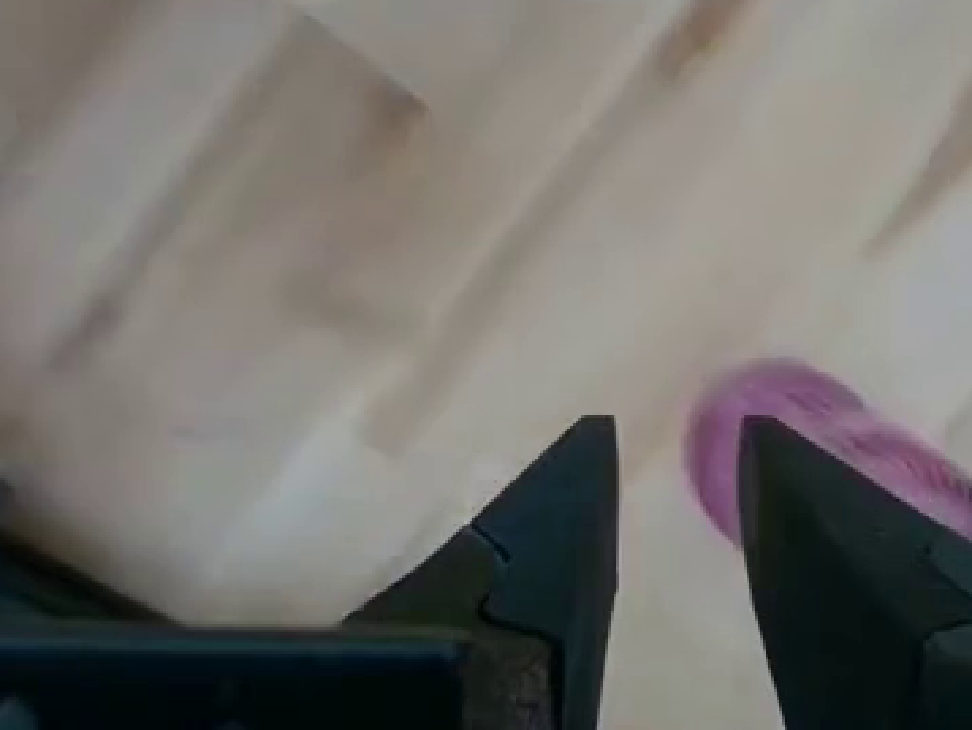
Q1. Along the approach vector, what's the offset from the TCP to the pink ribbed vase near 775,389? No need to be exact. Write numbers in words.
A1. Nineteen centimetres.

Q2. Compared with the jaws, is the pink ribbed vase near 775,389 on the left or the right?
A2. Right.

